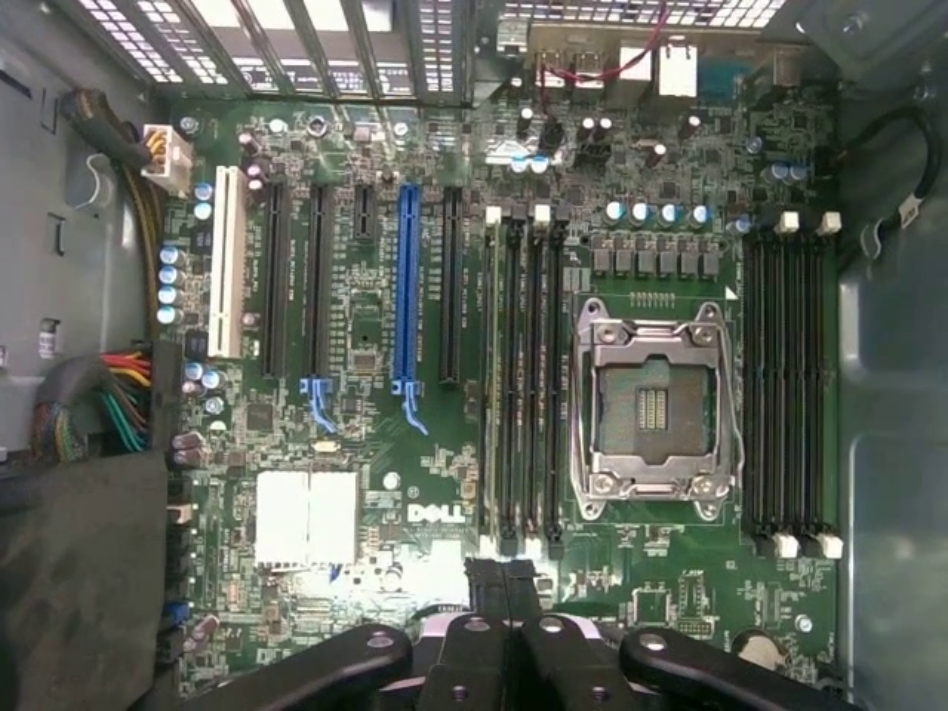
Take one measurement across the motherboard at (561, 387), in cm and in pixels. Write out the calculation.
Real size ≈ 30.5 cm
Edge pixels: (185, 394), (834, 383)
Size in pixels = √((834 − 185)² + (394 − 383)²) = 649 px
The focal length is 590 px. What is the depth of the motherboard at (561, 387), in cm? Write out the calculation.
Distance = focal length × real size ÷ size in pixels = 590 × 30.5 ÷ 649 = 27.7 cm
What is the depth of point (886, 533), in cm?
24.9
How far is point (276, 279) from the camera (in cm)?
26.5
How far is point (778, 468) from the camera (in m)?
0.273
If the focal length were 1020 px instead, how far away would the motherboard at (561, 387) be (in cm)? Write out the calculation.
Distance = focal length × real size ÷ size in pixels = 1020 × 30.5 ÷ 649 = 47.9 cm
